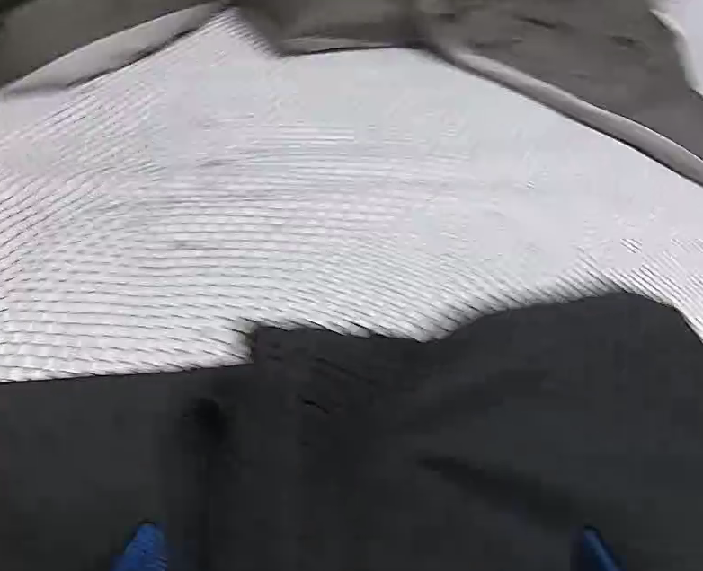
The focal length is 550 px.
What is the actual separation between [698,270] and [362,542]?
0.406m

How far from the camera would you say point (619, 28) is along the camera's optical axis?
29.28 inches

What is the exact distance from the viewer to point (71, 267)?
0.888 ft

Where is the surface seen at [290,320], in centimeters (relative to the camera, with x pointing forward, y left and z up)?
(26.5, 2.9, -1.7)

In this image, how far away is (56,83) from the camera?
42.2 cm

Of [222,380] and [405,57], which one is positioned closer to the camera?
[222,380]

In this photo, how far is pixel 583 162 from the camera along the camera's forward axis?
502 millimetres

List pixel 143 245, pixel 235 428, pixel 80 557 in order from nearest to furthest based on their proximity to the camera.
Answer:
pixel 80 557, pixel 235 428, pixel 143 245

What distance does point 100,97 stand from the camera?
16.30 inches

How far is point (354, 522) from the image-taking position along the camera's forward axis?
0.177 metres

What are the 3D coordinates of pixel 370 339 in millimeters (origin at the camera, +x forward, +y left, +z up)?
(262, -9, -26)

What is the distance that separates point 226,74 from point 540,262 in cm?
31.6

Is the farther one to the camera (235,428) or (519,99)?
(519,99)

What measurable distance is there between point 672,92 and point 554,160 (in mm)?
348

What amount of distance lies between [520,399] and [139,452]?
0.170 metres

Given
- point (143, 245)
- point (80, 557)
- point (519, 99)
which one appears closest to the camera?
point (80, 557)

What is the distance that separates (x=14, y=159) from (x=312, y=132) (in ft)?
0.726

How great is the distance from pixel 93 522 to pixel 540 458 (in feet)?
0.600

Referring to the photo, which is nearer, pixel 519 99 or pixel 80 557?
pixel 80 557

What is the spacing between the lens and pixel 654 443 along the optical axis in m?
0.243

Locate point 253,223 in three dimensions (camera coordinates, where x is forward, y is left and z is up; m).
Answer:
(0.321, 0.056, 0.037)

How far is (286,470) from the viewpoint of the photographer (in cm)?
19.3

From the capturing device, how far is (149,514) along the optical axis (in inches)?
6.78
